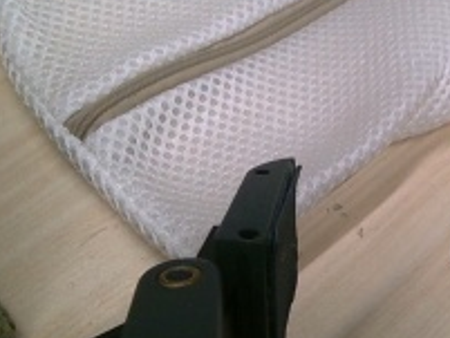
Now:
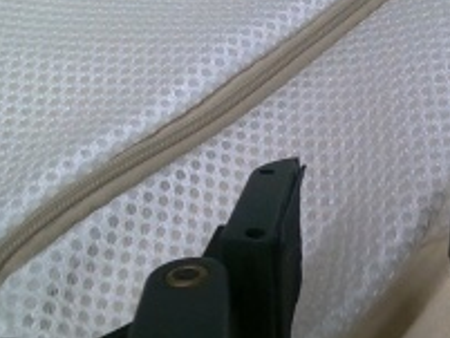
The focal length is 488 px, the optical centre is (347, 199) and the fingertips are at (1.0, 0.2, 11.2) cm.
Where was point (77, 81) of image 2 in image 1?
[148, 5]
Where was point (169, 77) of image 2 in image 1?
[221, 8]
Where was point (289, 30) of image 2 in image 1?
out of view
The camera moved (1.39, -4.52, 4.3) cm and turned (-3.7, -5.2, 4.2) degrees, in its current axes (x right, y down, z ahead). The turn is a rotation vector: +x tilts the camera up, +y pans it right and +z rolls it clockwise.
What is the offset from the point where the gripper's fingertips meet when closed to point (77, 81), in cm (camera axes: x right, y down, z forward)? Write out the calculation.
Match in image 1: (148, 5)
Lens distortion: small
With the camera's turn undone = (148, 5) rotated by (3.7, 5.2, -4.2) degrees = (179, -12)
Disparity in x = 179 − 77 = 102 px
Pixels from centre = 179 − 347 = -168 px
Depth = (focal length × move right − pixels from centre × move ahead) / disparity = (488 × 1.39 − (-168) × 4.3) / 102 = (678.32 − (-722.4)) / 102 = 1400.72 / 102 = 13.7 cm
Right of the camera = (x − centre x) × depth / focal length = (77 − 347) × 13.7 / 488 = -7.6 cm
Down from the camera = (y − centre y) × depth / focal length = (81 − 199) × 13.7 / 488 = -3.3 cm
Offset = (right, down, depth) − fingertips = (-7.6, -3.3, 13.7) − (1.0, 0.2, 11.2) = (-8.6, -3.5, 2.5) cm
Between the fingers? no
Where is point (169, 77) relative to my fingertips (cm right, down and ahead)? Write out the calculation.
Match in image 1: (221, 8)
Lens distortion: small
With the camera's turn undone = (221, 8) rotated by (3.7, 5.2, -4.2) degrees = (250, -17)
Disparity in y = -17 − 77 = -94 px
Pixels from centre = -17 − 199 = -216 px
Depth = (focal length × move down − pixels from centre × move ahead) / disparity = (488 × (-4.52) − (-216) × 4.3) / (-94) = (-2205.76 − (-928.8)) / (-94) = -1276.96 / (-94) = 13.6 cm
Right of the camera = (x − centre x) × depth / focal length = (169 − 347) × 13.6 / 488 = -5.0 cm
Down from the camera = (y − centre y) × depth / focal length = (77 − 199) × 13.6 / 488 = -3.4 cm
Offset = (right, down, depth) − fingertips = (-5.0, -3.4, 13.6) − (1.0, 0.2, 11.2) = (-6.0, -3.6, 2.4) cm
Between the fingers? no
